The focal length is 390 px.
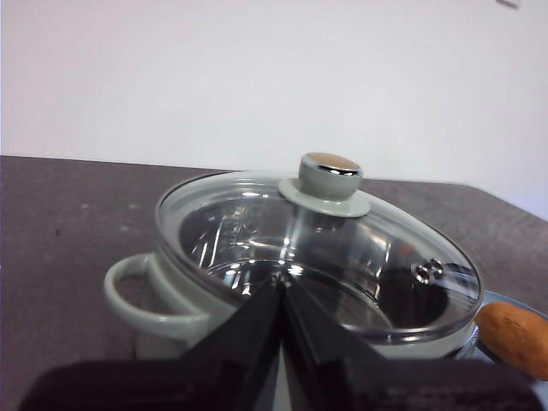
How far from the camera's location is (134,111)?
2.319 ft

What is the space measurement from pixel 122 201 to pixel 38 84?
10.16 inches

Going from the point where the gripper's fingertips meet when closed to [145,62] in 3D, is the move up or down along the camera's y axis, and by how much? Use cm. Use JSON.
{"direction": "up", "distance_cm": 27.7}

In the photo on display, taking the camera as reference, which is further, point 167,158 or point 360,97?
point 360,97

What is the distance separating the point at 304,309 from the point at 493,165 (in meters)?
1.155

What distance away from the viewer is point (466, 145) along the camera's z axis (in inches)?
40.35

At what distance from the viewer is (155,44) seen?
2.220ft

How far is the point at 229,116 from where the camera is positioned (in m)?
0.775

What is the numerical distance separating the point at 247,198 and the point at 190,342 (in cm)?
16.3

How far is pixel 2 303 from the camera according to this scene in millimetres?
348

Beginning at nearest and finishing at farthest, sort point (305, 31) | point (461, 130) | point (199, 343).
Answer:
1. point (199, 343)
2. point (305, 31)
3. point (461, 130)

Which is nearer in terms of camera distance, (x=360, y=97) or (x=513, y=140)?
(x=360, y=97)

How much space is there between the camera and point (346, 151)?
2.999 ft

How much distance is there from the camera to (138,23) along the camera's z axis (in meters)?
0.654

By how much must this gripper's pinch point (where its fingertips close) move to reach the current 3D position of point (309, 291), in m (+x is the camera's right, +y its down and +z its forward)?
(0.025, 0.047, 0.203)

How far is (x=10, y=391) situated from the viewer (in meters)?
0.272

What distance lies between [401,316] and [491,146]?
0.916 m

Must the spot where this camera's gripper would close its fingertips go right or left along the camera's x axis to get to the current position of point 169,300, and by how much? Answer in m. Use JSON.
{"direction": "left", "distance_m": 0.064}

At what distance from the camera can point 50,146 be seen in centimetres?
68.1

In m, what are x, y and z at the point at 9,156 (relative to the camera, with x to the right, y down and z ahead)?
(-0.452, -0.083, 0.652)

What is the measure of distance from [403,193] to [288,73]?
15.58 inches

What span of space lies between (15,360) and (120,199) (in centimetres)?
31.9

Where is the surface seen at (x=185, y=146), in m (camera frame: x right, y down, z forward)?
(-0.187, -0.117, 0.766)

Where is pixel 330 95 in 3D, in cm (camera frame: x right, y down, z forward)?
(10.9, -23.9, 83.9)

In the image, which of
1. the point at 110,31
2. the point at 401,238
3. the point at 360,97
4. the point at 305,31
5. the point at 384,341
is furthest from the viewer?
the point at 360,97

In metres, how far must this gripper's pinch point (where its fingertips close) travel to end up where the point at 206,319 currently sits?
0.093
